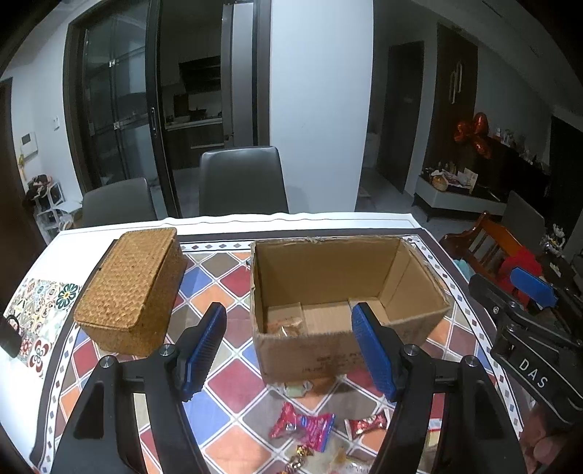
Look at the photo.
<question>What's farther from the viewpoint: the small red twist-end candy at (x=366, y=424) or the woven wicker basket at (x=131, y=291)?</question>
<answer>That's the woven wicker basket.</answer>
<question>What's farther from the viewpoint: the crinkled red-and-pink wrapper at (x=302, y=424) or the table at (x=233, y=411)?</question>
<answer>That's the table.</answer>
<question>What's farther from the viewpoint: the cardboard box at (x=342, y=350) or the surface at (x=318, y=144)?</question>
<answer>That's the surface at (x=318, y=144).</answer>
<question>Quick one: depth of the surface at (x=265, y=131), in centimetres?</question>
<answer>116.7 centimetres, roughly.</answer>
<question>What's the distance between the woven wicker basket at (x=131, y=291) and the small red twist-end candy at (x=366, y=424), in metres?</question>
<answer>I'd say 0.397 metres.</answer>
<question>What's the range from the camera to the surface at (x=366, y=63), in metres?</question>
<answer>Maybe 0.913 metres.</answer>
